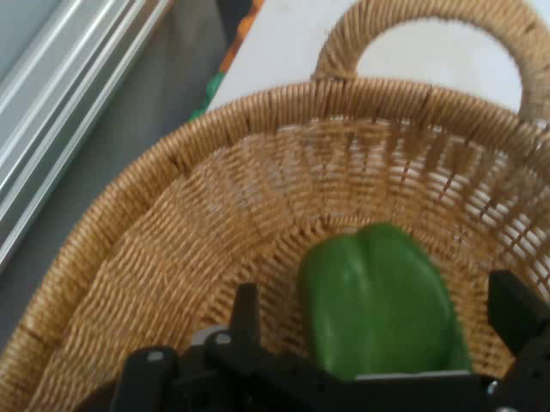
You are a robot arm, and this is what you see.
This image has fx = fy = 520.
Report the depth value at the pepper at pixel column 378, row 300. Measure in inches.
8.4
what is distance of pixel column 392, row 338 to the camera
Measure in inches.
8.1
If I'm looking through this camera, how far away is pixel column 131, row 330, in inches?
10.0
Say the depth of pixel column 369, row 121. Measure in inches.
11.1
